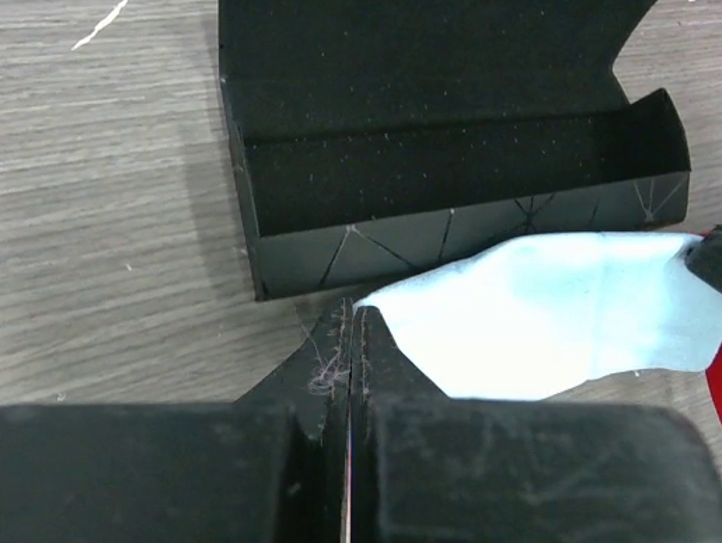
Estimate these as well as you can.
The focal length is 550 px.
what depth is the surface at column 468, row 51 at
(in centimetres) Its depth is about 19.2 cm.
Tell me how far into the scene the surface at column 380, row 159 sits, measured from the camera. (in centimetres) Approximately 19.5 cm.
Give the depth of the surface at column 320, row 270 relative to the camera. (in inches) Approximately 6.2 in.
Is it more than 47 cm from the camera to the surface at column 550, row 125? No.
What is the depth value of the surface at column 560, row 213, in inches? Depth: 7.1 in.
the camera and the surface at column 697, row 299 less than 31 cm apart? Yes.
